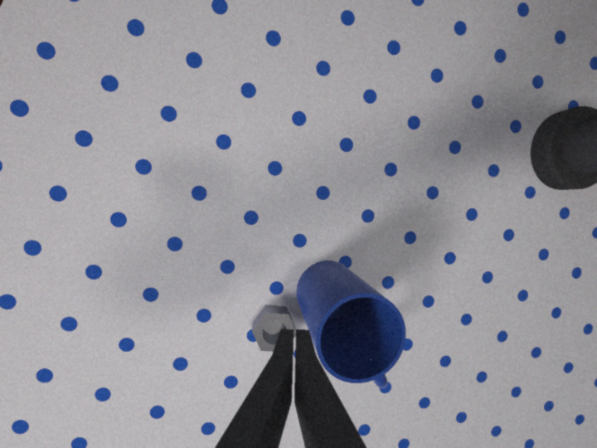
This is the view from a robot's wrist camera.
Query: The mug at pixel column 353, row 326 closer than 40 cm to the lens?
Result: Yes
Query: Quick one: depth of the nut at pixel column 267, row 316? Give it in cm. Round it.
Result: 26 cm
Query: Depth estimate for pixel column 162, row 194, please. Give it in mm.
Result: 255 mm
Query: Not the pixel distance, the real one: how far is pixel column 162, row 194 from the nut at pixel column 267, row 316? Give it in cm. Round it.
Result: 15 cm
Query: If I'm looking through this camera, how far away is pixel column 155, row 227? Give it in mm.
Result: 257 mm
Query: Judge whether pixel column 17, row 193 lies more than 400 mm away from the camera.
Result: No
